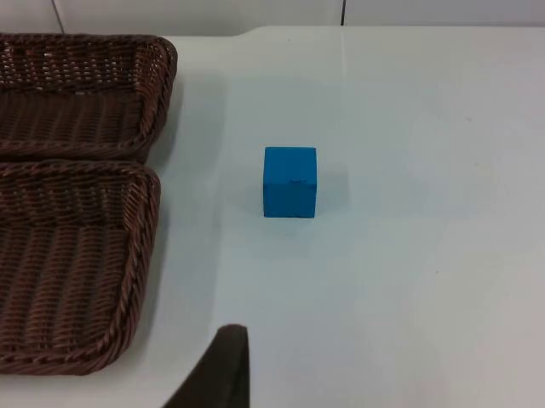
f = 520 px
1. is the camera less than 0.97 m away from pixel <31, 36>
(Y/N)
Y.
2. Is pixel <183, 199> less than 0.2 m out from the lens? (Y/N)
N.
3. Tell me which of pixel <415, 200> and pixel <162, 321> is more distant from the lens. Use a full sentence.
Out of pixel <415, 200> and pixel <162, 321>, the one further from the camera is pixel <415, 200>.
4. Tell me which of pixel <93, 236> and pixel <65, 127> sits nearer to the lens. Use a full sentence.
Comparing how far pixel <93, 236> and pixel <65, 127> are from the camera, the nearer is pixel <93, 236>.
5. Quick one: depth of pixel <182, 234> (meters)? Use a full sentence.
The distance between the lens and pixel <182, 234> is 0.488 m.
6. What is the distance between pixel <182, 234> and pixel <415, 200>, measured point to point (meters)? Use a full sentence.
Between pixel <182, 234> and pixel <415, 200>, the distance is 0.229 m.
